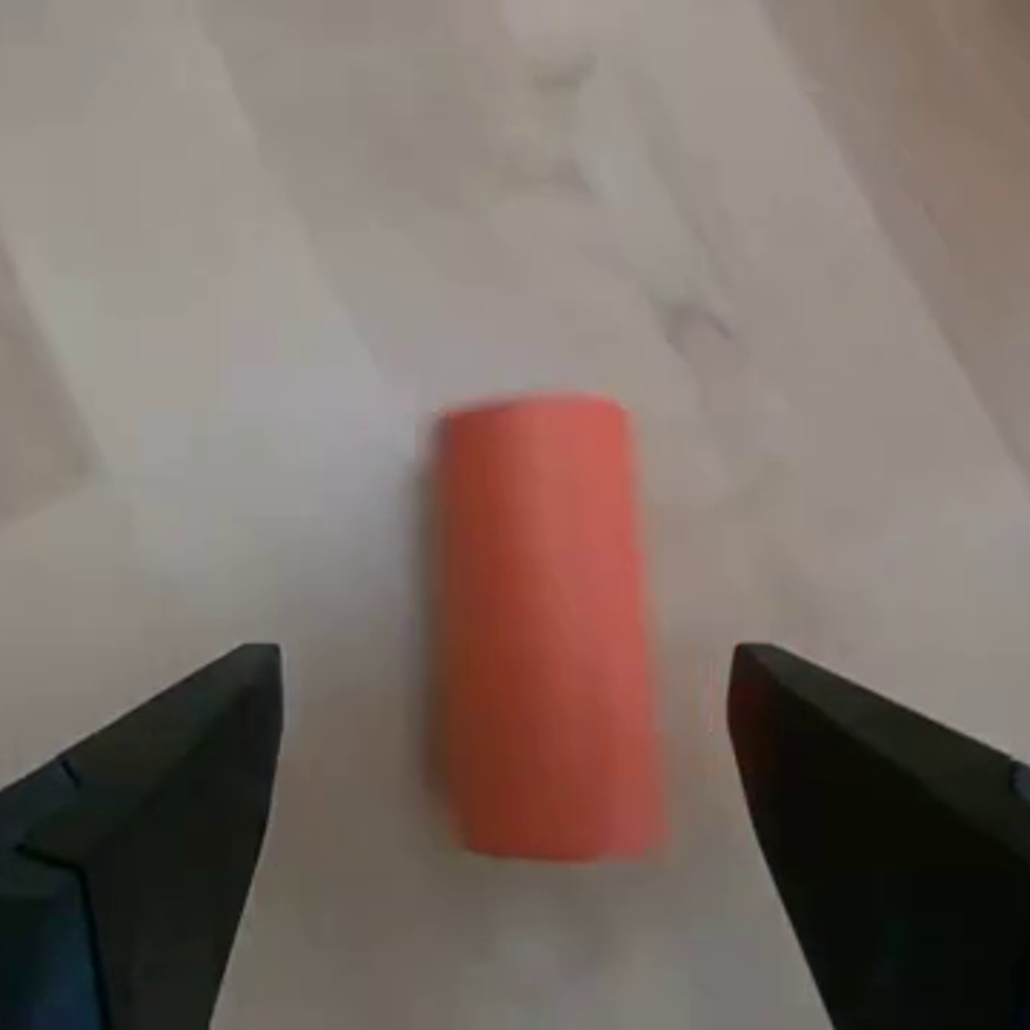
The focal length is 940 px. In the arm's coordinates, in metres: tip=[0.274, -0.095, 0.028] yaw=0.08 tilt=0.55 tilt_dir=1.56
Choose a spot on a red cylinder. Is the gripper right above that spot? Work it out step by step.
Red cylinder: at (550, 630)
Spot straight below the gripper: (501, 677)
Error right in the image: about 0.005 m
Error up in the image: about 0.006 m
Image right, in the arm's axes = (cos(yaw), sin(yaw)) = (cos(0.08), sin(0.08)) = (0.997, 0.080)
Image up, in the arm's axes = (-sin(yaw), cos(yaw)) = (-0.080, 0.997)
Move = error right * image right + error up * image up = 0.005 * (0.997, 0.080) + 0.006 * (-0.080, 0.997) = (0.005, 0.006) m
Target = tip + move = (0.274, -0.095) + (0.005, 0.006) = (0.279, -0.089) m
Distance to move = sqrt(0.005^2 + 0.006^2) = 0.008 m
Lined up (within 0.02 m)? 0.008 < 0.02, so yes
